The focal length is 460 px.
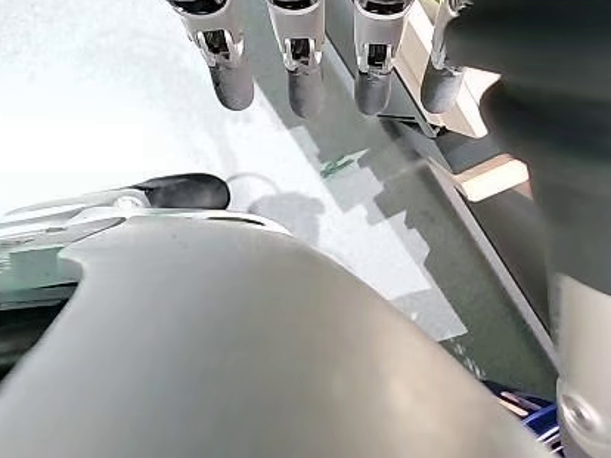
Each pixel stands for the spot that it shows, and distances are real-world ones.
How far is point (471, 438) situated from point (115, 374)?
6.7cm

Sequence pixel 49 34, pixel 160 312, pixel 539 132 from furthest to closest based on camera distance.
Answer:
pixel 49 34 → pixel 160 312 → pixel 539 132

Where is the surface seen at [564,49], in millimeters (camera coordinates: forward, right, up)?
(50, 29, 20)

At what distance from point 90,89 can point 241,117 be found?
195 mm

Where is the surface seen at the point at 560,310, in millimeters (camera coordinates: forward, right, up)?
(78, 44, -14)

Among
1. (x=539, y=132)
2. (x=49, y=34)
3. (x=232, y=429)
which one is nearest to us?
(x=539, y=132)

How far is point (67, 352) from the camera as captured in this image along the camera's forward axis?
93mm

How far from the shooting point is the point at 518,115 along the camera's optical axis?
0.202 ft

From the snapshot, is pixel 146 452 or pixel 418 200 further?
pixel 418 200

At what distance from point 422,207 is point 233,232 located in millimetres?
617

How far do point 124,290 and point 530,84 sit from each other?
0.10 meters

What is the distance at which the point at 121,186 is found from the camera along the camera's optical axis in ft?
2.10

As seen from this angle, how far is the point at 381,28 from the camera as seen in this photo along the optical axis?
149 millimetres

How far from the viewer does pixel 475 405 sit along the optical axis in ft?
0.32

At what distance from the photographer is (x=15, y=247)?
0.453 ft

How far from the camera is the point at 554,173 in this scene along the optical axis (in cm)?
6.1

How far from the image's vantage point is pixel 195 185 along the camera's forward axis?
62.2 centimetres

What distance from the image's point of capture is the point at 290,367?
9.6 centimetres

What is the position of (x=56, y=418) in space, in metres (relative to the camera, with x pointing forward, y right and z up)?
(0.079, -0.039, -0.030)

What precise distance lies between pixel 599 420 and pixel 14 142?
692 mm

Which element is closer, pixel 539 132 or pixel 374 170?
pixel 539 132
